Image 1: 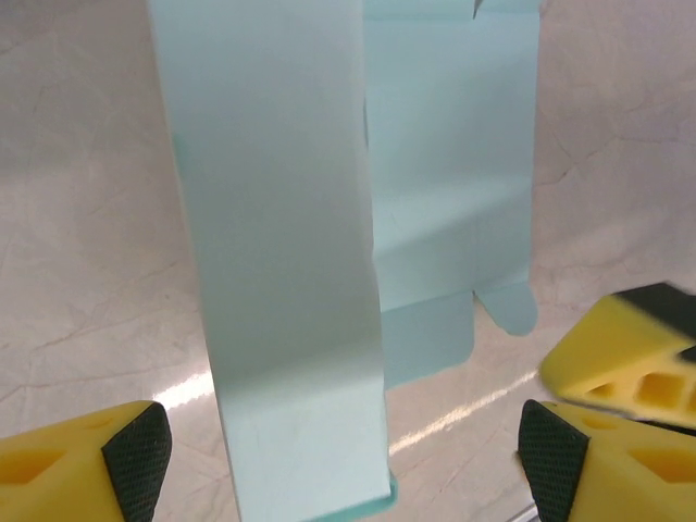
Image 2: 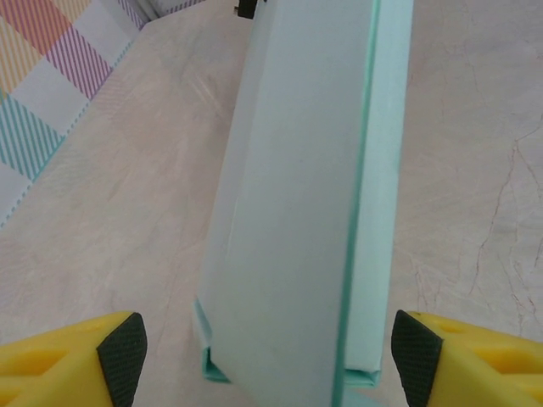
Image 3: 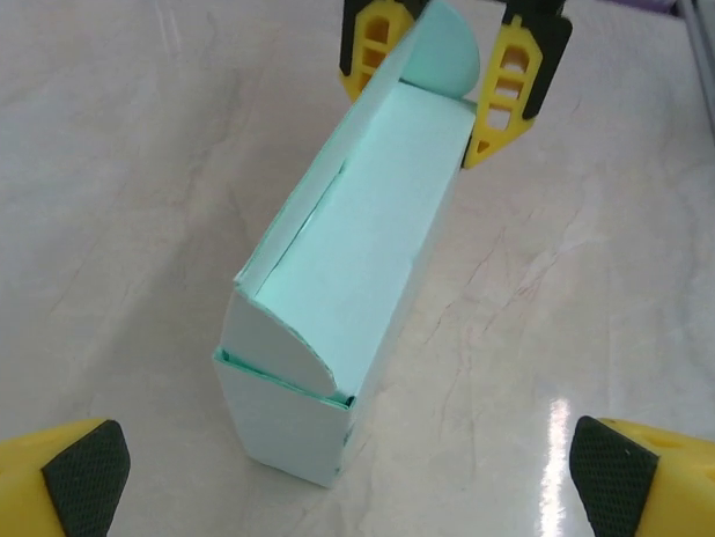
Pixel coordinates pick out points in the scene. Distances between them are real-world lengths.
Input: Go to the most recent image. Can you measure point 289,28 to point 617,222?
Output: 32.4 centimeters.
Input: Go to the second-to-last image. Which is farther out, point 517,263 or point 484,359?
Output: Point 517,263.
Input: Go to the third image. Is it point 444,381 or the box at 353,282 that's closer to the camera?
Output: The box at 353,282.
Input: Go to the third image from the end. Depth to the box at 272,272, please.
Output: 8.9 centimeters.
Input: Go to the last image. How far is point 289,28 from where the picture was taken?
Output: 41.8 centimeters.
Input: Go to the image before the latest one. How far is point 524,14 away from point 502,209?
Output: 18.2 centimeters.
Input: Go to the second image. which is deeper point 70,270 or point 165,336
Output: Point 70,270.
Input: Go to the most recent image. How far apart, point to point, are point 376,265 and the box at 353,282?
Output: 1.0 centimeters.
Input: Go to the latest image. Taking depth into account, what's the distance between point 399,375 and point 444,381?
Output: 2.3 centimeters.
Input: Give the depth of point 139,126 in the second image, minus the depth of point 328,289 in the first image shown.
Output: 32.7 centimeters.
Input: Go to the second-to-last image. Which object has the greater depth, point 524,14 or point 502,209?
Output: Point 524,14.
